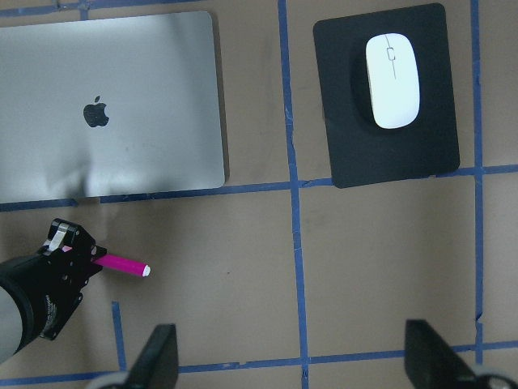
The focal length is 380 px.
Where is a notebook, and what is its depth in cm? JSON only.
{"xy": [110, 103], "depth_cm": 46.6}
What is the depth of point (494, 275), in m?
0.50
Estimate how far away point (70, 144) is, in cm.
47.1
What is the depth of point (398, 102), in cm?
45.0
